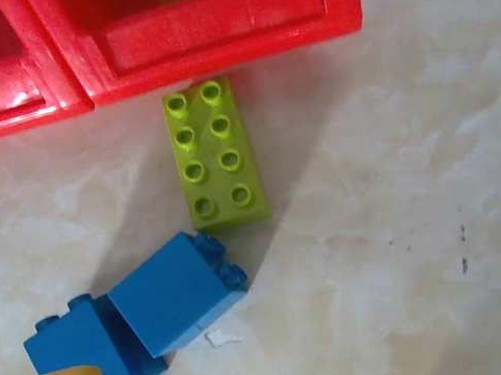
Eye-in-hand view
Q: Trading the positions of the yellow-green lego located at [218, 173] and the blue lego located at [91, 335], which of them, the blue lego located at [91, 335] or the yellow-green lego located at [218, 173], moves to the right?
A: The blue lego.
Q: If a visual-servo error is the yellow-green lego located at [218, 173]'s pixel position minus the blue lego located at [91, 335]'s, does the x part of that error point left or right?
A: Right.
